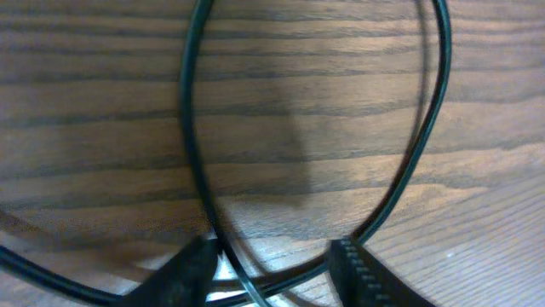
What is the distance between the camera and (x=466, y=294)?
0.16 meters

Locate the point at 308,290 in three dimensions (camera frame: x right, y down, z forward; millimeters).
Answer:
(15, 60, 121)

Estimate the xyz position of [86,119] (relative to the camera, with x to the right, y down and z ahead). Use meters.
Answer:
(-0.058, -0.011, 0.085)

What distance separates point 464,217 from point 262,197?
0.12 metres

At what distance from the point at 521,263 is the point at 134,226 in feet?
0.73

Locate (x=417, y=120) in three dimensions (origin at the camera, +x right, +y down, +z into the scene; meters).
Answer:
(0.067, -0.016, 0.130)

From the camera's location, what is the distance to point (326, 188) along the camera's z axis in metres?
0.12

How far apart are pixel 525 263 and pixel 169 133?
226 mm

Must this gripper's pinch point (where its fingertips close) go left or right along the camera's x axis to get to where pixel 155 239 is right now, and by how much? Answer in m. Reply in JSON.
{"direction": "left", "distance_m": 0.041}

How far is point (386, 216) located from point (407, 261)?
3.1 cm

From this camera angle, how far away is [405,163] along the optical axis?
131 mm

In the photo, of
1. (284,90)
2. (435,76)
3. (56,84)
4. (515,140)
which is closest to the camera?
(56,84)

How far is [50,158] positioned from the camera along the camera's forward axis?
0.271 ft

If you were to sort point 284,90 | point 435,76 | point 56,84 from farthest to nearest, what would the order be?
1. point 435,76
2. point 284,90
3. point 56,84

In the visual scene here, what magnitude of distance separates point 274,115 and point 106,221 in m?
0.07

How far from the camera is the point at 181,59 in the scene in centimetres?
9.2

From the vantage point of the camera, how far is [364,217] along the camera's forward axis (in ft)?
0.41

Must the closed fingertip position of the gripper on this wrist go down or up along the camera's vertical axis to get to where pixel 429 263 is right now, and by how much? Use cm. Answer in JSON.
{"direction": "down", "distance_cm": 2.4}

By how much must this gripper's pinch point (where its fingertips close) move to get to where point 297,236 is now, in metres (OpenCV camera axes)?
(0.010, 0.001, 0.020)

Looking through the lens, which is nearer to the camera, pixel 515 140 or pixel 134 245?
pixel 134 245

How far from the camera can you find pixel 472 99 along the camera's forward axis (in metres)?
0.14

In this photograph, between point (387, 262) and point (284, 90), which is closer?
point (284, 90)

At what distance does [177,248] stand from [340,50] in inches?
3.86

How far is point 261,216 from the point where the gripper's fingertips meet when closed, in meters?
0.02

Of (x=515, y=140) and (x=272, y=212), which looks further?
(x=515, y=140)

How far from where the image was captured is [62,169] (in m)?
0.08

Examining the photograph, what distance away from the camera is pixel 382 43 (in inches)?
4.64
